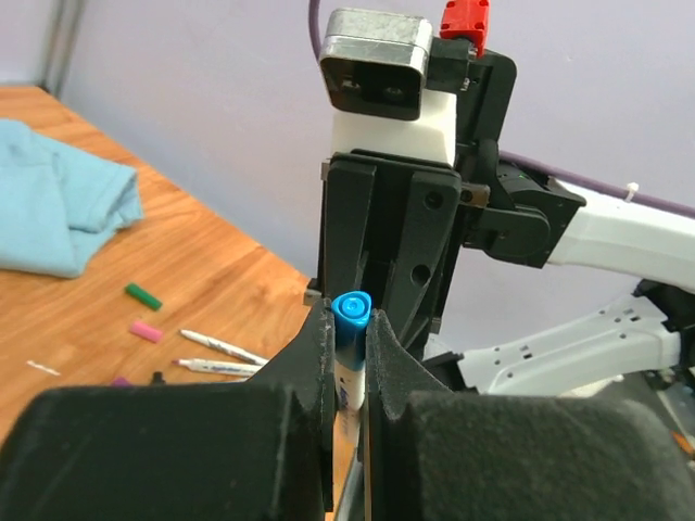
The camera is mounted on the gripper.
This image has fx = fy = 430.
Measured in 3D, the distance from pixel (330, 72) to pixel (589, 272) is 65cm.
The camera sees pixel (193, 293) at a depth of 53cm.
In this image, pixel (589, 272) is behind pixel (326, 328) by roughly 56cm.
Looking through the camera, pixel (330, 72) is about 17cm away.
